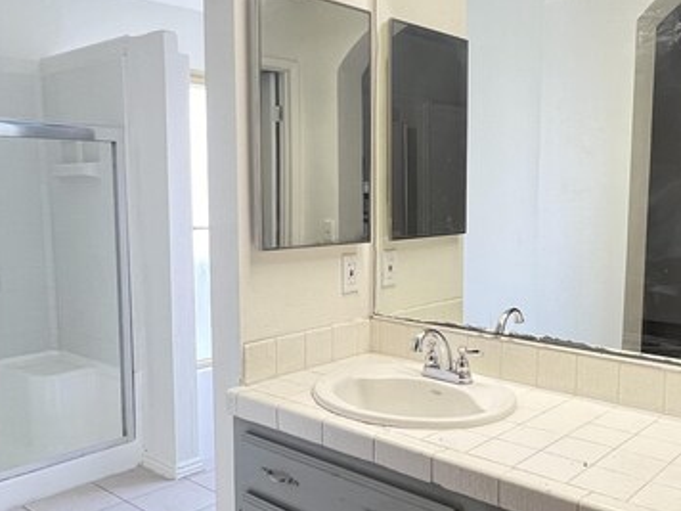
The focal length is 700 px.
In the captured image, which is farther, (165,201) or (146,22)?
(146,22)

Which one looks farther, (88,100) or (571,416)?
(88,100)

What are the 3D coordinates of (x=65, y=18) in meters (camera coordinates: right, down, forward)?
(-1.48, -1.28, 4.01)

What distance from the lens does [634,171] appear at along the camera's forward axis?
66.7 inches

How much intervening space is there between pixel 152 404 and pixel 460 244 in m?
2.11

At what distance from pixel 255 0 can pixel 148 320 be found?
212 centimetres

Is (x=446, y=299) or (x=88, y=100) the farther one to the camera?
(x=88, y=100)

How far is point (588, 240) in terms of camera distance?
1.78 m

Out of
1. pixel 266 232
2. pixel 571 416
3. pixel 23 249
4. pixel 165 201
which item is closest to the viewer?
pixel 571 416

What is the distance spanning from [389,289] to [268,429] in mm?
649

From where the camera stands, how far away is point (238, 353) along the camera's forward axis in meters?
1.87

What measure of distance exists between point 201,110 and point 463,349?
288cm

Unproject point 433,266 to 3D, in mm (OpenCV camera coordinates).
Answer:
(288, 36, 2148)

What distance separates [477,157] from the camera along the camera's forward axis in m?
2.04

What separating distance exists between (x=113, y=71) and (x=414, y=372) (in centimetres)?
243

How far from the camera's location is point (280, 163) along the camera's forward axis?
1900 mm

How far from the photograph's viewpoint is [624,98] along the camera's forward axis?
66.8 inches

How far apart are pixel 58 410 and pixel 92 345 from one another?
0.37 m

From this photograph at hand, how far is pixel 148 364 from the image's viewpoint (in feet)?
11.7

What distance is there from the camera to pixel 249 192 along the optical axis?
1881 millimetres

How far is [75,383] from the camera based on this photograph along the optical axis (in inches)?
147

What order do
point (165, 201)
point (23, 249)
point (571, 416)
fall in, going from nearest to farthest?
point (571, 416) → point (165, 201) → point (23, 249)

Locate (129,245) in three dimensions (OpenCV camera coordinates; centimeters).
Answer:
(-103, -4, 358)
